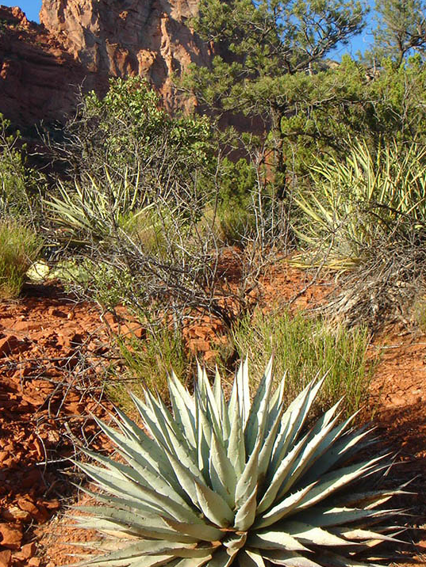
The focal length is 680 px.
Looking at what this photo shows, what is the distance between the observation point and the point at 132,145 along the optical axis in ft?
23.6

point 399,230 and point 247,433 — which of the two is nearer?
point 247,433

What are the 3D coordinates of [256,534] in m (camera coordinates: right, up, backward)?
(0.18, -1.02, -2.78)

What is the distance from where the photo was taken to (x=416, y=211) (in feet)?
22.9

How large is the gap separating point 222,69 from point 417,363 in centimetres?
797

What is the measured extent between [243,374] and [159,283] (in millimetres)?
1687

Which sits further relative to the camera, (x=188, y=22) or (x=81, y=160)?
(x=188, y=22)

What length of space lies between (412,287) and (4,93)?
41.7 m

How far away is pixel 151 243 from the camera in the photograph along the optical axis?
6862 mm

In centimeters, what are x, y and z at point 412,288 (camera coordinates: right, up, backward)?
(178, -4, -607)

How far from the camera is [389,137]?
909 cm

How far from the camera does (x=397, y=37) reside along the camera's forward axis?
19791 millimetres

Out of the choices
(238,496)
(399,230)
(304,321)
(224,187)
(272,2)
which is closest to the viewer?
(238,496)

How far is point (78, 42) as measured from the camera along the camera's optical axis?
160 feet

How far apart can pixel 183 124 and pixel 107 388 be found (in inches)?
337

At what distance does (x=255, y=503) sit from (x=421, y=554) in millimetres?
820

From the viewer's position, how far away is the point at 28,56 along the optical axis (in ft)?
148

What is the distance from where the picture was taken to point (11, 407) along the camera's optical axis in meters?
4.55

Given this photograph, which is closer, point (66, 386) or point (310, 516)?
point (310, 516)

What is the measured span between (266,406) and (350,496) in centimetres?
53

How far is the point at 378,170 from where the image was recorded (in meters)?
7.34

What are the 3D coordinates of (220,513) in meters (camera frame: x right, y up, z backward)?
(0.03, -0.92, -2.73)

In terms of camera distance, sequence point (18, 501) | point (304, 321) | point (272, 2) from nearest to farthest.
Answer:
point (18, 501)
point (304, 321)
point (272, 2)
